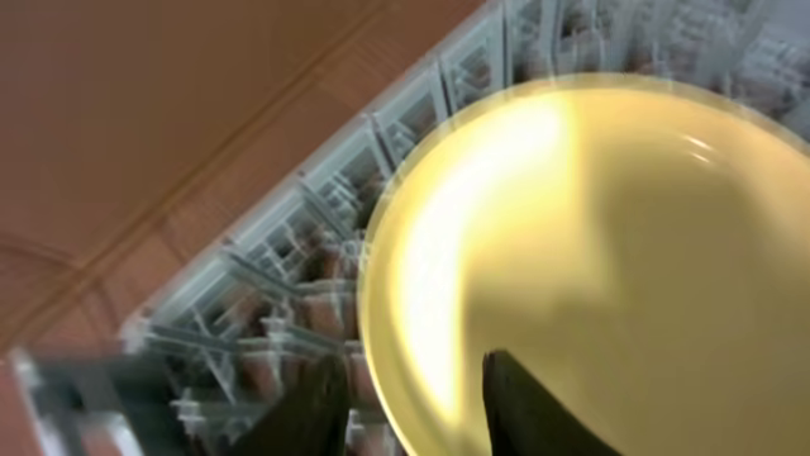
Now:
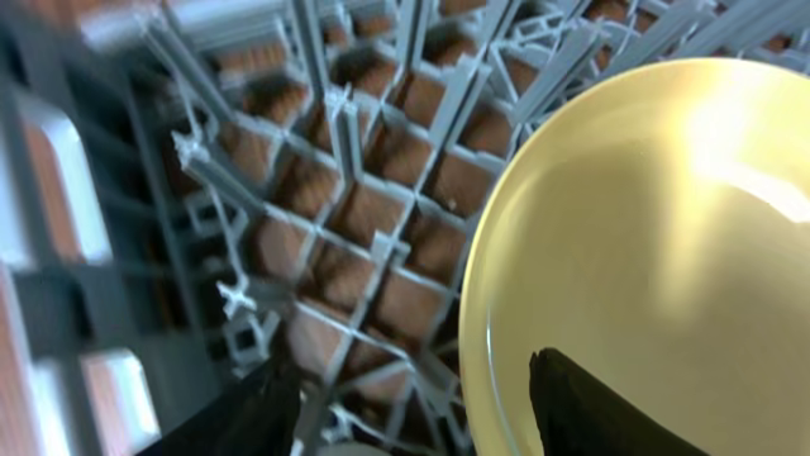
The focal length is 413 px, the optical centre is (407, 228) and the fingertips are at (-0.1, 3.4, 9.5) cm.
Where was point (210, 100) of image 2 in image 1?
[220, 345]
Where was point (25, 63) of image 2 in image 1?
[81, 394]
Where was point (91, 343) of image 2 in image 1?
out of view
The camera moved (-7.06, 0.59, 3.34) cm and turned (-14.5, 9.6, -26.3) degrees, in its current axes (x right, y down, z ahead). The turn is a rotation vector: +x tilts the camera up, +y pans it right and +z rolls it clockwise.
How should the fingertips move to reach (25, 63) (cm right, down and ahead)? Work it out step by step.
Same point in image 1: (81, 394)
Lens distortion: small
With the camera's turn undone = (81, 394) rotated by (14.5, -9.6, 26.3) degrees = (-62, 105)
Disparity in x = -62 - 25 = -87 px
Pixels from centre = -62 - 407 = -469 px
Depth = (focal length * move right - pixels from centre * move ahead) / disparity = (413 * (-7.06) - (-469) * 3.34) / (-87) = (-2915.78 - (-1566.46)) / (-87) = -1349.32 / (-87) = 15.5 cm
Right of the camera ~ -14.5 cm
Down from the camera ~ -6.3 cm
Offset = (right, down, depth) - fingertips = (-14.5, -6.3, 15.5) - (-0.1, 3.4, 9.5) = (-14.4, -9.7, 6.0) cm
Would closing now pinch that exact spot? no
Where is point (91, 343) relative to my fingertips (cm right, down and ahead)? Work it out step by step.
Same point in image 1: out of view, so can't triangulate
Depth by eye ~ 13.5 cm
Right of the camera ~ -10.5 cm
Down from the camera ~ 3.8 cm
Offset = (right, down, depth) - fingertips = (-10.5, 3.8, 13.5) - (-0.1, 3.4, 9.5) = (-10.4, 0.4, 4.0) cm
Would closing now pinch that exact spot? no
